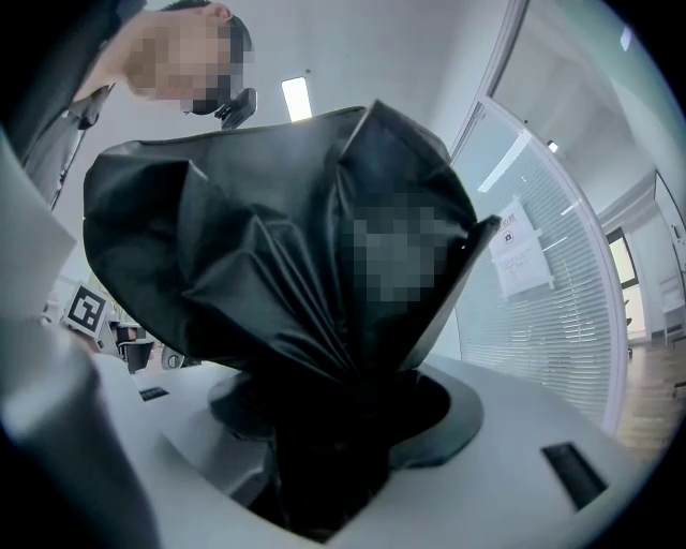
depth of the spot at (466, 162)
Roughly is fine.
=> approximately 86 cm
Which is the closer of the two, the spot at (463, 295) or the spot at (479, 178)?
=> the spot at (479, 178)
The spot at (472, 194) — depth? Roughly is fine.
=> approximately 90 cm
distance the spot at (472, 194) and the spot at (474, 281)
Roughly is fine.
=> approximately 61 cm
If I'm looking through this camera, how far away is the spot at (474, 281)? Roughly is fine.
=> approximately 97 cm
